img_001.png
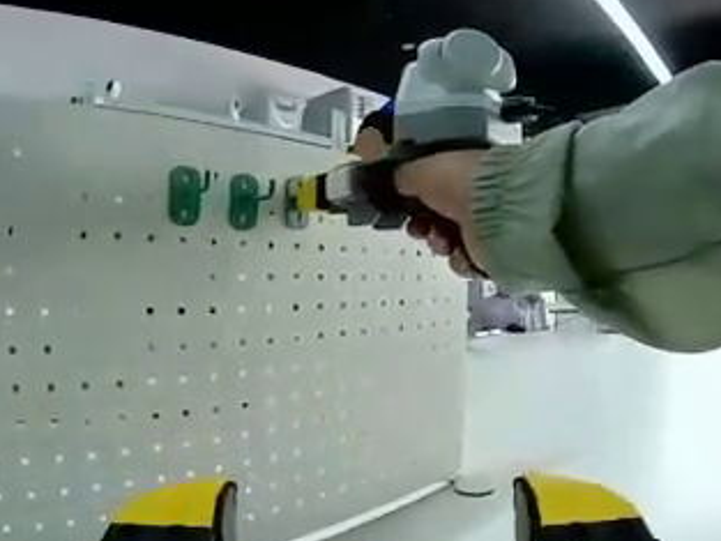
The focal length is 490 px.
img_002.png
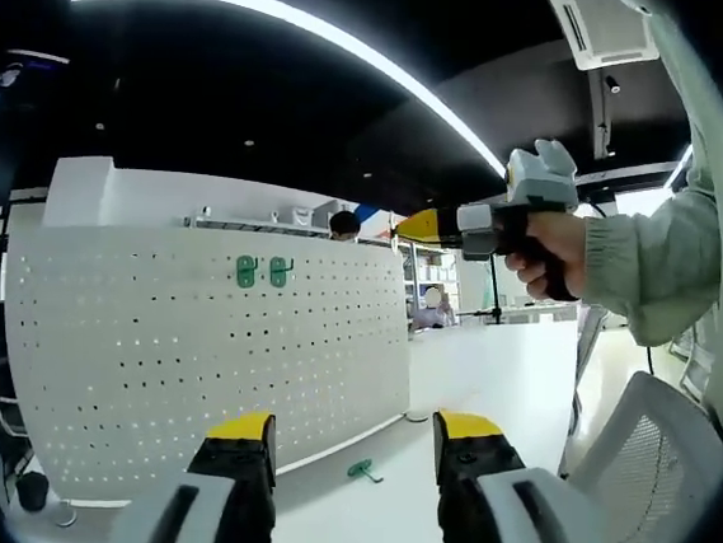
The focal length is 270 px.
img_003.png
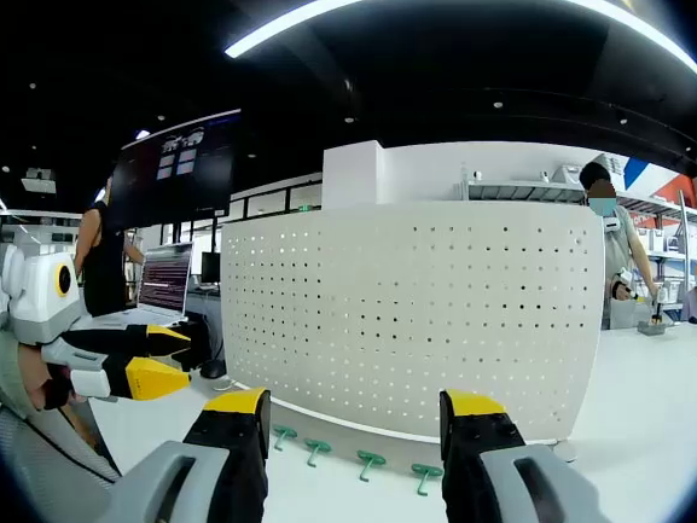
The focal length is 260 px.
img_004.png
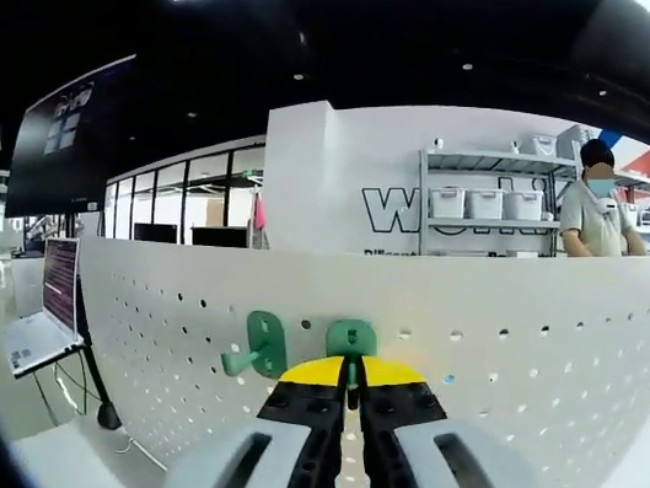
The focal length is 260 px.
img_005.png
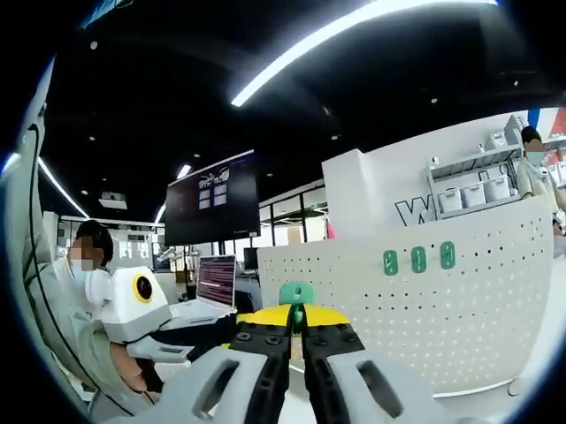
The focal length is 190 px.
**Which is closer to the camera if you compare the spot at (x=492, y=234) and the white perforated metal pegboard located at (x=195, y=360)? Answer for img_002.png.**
spot at (x=492, y=234)

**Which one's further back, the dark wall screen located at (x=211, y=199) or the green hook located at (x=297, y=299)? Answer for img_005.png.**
dark wall screen

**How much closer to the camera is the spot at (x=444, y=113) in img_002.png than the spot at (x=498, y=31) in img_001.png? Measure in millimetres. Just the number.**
1204

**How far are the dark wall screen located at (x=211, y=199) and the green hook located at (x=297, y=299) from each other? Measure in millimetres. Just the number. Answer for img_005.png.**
730

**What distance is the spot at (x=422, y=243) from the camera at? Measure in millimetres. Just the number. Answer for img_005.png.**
247

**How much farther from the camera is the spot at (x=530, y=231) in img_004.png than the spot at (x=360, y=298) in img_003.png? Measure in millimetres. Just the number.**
1673

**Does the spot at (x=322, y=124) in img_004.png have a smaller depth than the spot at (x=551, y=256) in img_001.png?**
no

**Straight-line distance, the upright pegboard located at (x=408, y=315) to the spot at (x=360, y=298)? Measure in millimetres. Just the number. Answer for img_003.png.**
77

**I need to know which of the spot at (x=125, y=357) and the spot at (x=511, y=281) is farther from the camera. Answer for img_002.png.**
spot at (x=511, y=281)

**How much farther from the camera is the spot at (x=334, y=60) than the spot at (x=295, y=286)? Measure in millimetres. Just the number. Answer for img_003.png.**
1418

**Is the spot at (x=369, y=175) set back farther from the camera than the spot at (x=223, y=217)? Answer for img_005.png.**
yes

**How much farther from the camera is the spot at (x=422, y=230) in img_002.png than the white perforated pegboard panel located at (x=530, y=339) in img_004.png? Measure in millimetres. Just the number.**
145

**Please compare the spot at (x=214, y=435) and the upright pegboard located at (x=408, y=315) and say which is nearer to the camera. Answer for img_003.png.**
spot at (x=214, y=435)

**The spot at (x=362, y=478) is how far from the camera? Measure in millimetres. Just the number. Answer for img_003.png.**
243

